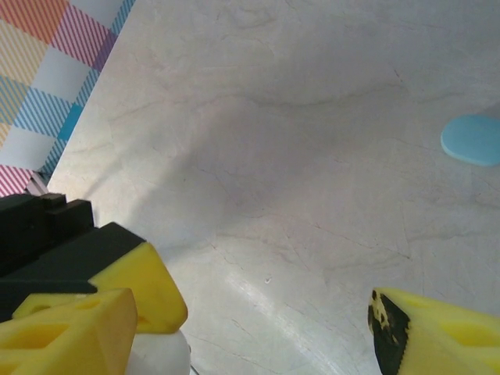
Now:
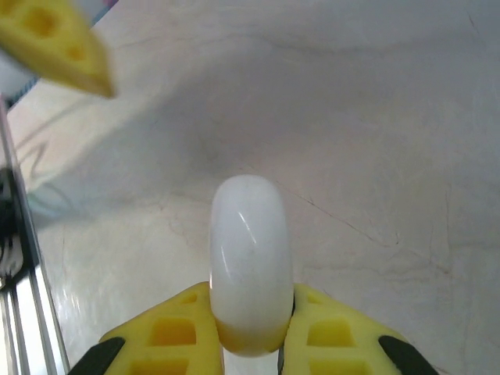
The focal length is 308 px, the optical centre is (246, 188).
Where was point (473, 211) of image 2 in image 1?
[417, 216]
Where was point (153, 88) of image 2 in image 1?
[171, 150]
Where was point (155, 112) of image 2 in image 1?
[180, 171]
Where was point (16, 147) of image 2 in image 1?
hidden
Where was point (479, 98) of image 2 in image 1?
[410, 135]
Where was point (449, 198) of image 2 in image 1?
[402, 209]
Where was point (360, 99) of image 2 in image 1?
[333, 144]
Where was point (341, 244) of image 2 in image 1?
[343, 251]
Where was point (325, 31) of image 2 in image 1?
[294, 87]
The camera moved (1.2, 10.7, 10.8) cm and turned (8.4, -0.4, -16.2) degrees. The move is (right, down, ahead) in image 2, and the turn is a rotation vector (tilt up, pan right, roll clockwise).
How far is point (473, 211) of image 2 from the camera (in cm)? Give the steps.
In image 1: (417, 216)
Lens distortion: small
Without the rotation = (417, 216) rotated by (-8.4, 0.4, 16.2) degrees = (404, 312)
Shift in y = 312 - 211 = 101 px
Pixels from centre = 312 - 188 = 124 px
Depth = (focal length * move down - pixels from centre * move ahead) / shift = (308 * 10.7 - 124 * 10.8) / 101 = (3295.6 - 1339.2) / 101 = 1956.4 / 101 = 19.4 cm
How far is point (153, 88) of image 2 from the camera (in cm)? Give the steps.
In image 1: (171, 150)
Lens distortion: small
Without the rotation = (171, 150) rotated by (-8.4, 0.4, 16.2) degrees = (181, 176)
Shift in y = 176 - 88 = 88 px
Pixels from centre = 176 - 188 = -12 px
Depth = (focal length * move down - pixels from centre * move ahead) / shift = (308 * 10.7 - (-12) * 10.8) / 88 = (3295.6 - (-129.6)) / 88 = 3425.2 / 88 = 38.9 cm
